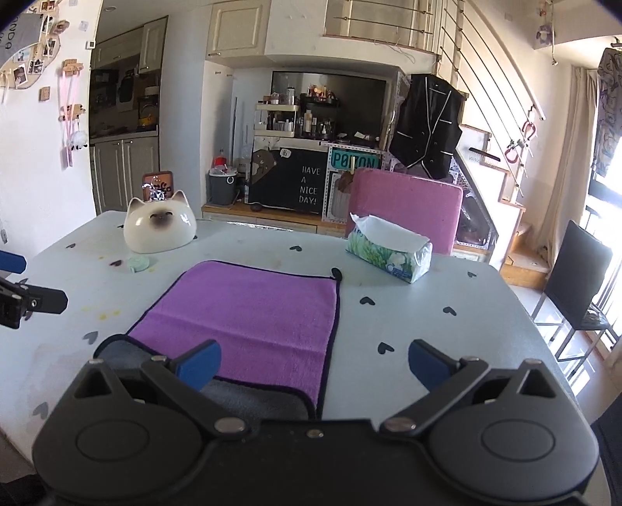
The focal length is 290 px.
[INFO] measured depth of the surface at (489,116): 158.5 centimetres
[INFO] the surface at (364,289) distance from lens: 53.0 centimetres
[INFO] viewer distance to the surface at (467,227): 203.4 centimetres
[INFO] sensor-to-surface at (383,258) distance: 58.1 centimetres
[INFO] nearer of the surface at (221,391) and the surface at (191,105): the surface at (221,391)
